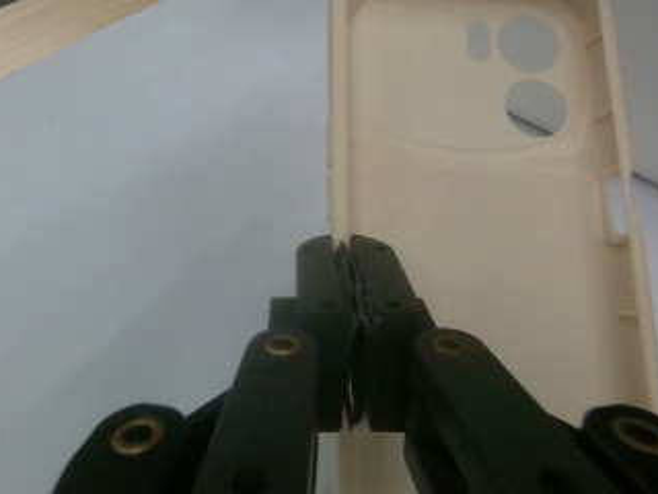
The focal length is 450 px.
**Find the distance between the surface at (144, 19) and the camera.**
271 millimetres

**Need to know if the surface at (476, 198) is further from the camera than the surface at (107, 208). Yes or no?**
No

**Distance of the phone case at (488, 227) from the lens?**
112 millimetres

**does the camera sit more than 90 millimetres from the surface at (535, 180)
Yes or no?**
Yes

**In terms of distance to the camera, which is greater: the surface at (132, 173) or the surface at (399, 398)?**
The surface at (132, 173)

**the depth at the surface at (175, 116)?**
230 millimetres

